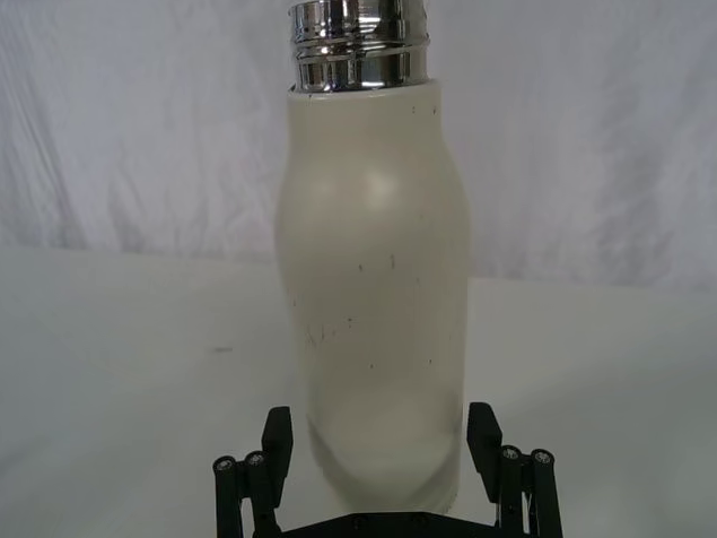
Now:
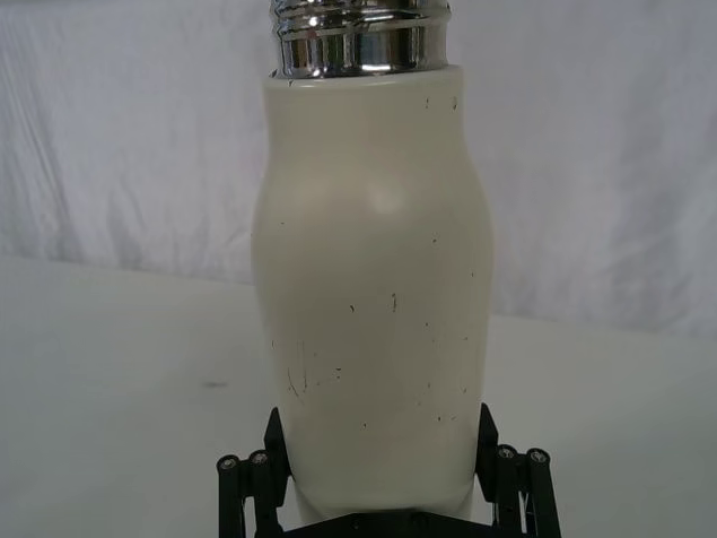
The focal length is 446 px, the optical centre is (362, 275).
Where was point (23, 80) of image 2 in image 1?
[18, 73]
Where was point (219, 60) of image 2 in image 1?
[210, 44]
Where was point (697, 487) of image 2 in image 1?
[670, 414]
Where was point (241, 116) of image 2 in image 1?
[233, 98]
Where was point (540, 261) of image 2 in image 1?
[527, 226]
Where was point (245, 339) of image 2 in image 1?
[248, 311]
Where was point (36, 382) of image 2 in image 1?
[52, 357]
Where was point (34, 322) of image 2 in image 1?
[44, 306]
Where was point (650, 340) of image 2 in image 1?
[633, 294]
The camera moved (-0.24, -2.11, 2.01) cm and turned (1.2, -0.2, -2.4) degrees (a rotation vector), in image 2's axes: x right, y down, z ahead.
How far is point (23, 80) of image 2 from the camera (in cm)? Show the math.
Match in image 1: (18, 73)
Lens distortion: small
Without the rotation = (18, 73) rotated by (-1.2, 0.2, 2.4) degrees = (32, 71)
Parallax in x = 32 - 23 = 9 px, too small to triangulate
Depth by eye ≈ 55.3 cm
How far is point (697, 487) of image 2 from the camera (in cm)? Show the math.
Match in image 1: (670, 414)
Lens distortion: small
Without the rotation = (670, 414) rotated by (-1.2, 0.2, 2.4) degrees = (668, 438)
Parallax in y = 438 - 487 = -49 px
Pixels from centre = 438 - 275 = 163 px
Depth = (focal length * move down - pixels from centre * move ahead) / parallax = (446 * (-2.11) - 163 * 2.01) / (-49) = (-941.06 - 327.63) / (-49) = -1268.69 / (-49) = 25.9 cm
